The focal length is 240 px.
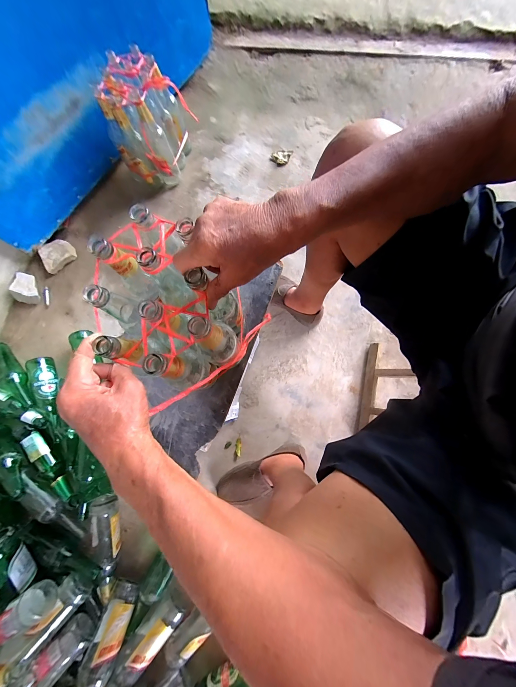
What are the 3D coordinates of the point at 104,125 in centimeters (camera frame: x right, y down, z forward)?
(-55.9, -79.3, 87.3)

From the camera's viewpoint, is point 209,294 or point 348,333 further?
point 348,333

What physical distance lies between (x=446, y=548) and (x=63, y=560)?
844 millimetres

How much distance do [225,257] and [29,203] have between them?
3.146ft

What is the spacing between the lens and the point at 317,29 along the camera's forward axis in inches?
42.59

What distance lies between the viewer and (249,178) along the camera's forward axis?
96.0cm

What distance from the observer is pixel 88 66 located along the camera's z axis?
0.753 m

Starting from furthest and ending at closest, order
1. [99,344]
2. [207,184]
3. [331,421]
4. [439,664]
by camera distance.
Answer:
[207,184] > [331,421] > [99,344] > [439,664]

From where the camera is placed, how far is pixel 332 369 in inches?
30.12

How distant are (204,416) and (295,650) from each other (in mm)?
421

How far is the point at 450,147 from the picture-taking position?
0.231 meters

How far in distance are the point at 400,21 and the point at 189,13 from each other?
0.904m

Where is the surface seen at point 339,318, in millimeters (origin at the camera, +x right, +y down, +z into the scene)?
(275, -83, 808)

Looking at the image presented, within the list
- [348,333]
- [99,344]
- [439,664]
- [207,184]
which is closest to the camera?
[439,664]

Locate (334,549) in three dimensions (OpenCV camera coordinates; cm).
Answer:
(7.0, 18.9, 22.0)

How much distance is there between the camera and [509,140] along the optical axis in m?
0.223

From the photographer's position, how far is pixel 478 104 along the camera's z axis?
0.747 ft

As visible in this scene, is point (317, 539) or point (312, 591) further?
point (317, 539)

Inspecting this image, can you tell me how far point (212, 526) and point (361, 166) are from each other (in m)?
0.365

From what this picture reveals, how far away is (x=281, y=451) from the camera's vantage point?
66.4 cm

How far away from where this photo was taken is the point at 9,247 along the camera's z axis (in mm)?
819

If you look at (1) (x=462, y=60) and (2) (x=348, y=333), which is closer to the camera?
(2) (x=348, y=333)

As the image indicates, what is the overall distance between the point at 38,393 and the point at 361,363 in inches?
39.40
